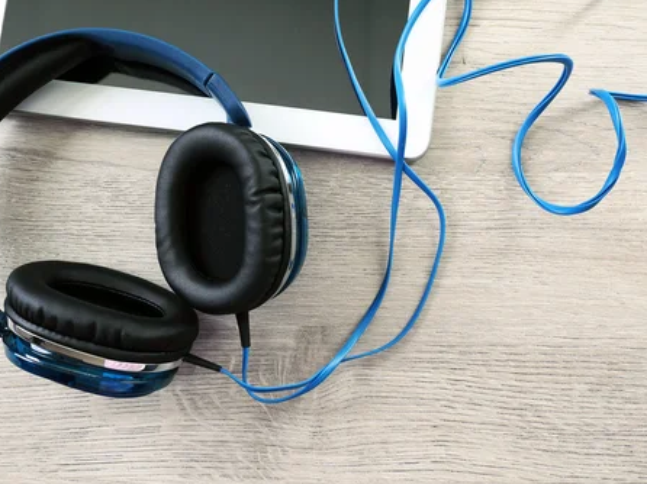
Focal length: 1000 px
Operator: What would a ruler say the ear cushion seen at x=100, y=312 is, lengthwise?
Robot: 8.8 cm.
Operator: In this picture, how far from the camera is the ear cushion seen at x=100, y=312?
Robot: 44.6 cm.
